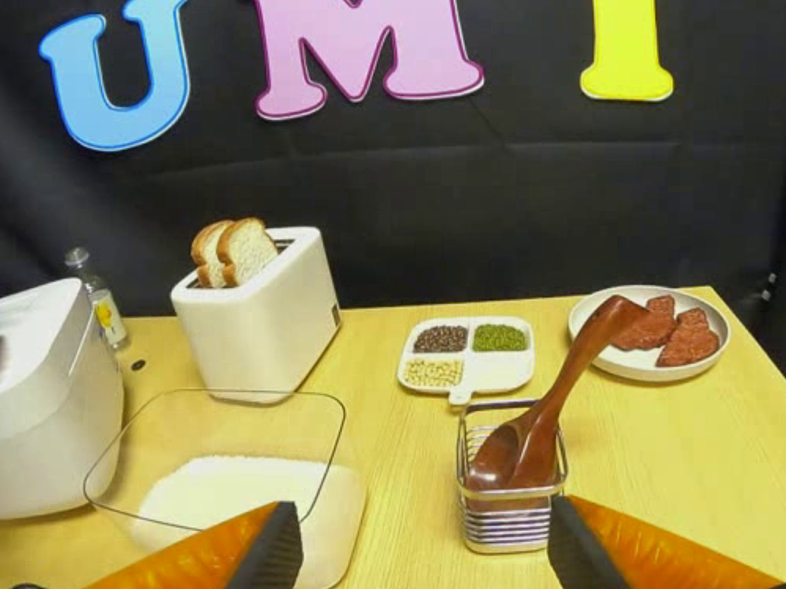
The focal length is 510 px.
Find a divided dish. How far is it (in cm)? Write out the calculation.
Position in the image: (465, 353)
Edges: (398, 364), (535, 357)
Apparent span = √((535 − 398)² + (364 − 357)²) = 137 px
Actual span ≈ 16.3 cm
Distance = focal length × actual span ÷ apparent span = 510 × 16.3 ÷ 137 = 60.7 cm
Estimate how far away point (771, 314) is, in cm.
85.0
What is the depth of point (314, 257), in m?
0.649
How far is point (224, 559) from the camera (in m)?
0.099
